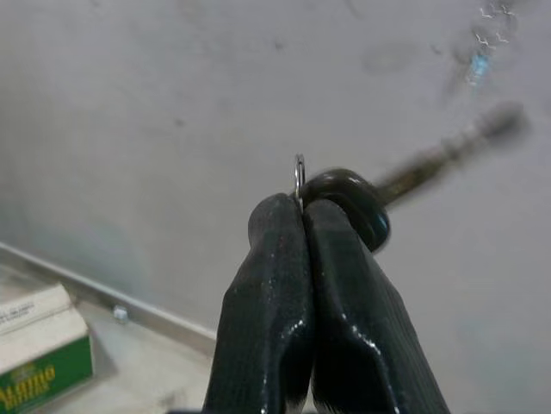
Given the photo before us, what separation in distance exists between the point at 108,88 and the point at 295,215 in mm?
861

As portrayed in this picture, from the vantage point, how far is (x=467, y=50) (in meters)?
0.52

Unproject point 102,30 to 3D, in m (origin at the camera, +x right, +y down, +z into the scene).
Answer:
(-0.386, -0.390, 0.773)

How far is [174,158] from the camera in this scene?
803 millimetres

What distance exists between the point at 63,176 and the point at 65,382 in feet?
1.68

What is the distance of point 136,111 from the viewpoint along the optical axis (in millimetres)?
800

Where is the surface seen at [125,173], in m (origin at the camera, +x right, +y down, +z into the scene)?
(-0.367, -0.078, 0.849)

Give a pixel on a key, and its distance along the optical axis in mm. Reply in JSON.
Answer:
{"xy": [344, 194], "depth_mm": 102}

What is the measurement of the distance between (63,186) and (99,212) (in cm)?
12.0

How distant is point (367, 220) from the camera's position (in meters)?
0.10

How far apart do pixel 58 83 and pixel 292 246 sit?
96.0 cm

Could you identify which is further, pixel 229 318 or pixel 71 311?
pixel 71 311

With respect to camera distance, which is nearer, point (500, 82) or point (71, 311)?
point (500, 82)

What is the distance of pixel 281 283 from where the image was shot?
0.06 m

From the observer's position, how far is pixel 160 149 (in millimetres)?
807

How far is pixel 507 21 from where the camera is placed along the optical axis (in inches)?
19.36

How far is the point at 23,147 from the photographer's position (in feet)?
2.99

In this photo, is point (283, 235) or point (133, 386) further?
point (133, 386)
